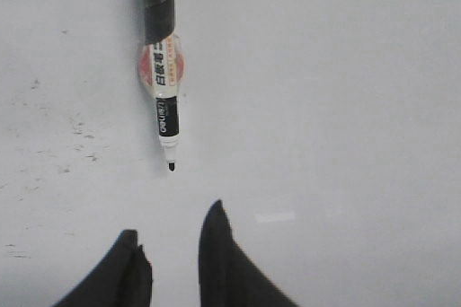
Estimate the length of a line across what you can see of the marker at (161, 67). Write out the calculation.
True size ≈ 2.9 cm
Endpoints: (138, 67), (182, 67)
Size in pixels = 182 - 138 = 44 px
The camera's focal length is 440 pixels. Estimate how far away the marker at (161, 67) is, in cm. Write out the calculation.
Depth = focal length * true size / size in pixels = 440 * 2.9 / 44 = 29.0 cm
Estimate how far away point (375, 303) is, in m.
0.423
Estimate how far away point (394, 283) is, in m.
0.412
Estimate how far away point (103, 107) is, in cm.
30.8
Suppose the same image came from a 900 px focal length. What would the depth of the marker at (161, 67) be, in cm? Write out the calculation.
Depth = focal length * true size / size in pixels = 900 * 2.9 / 44 = 59.3 cm
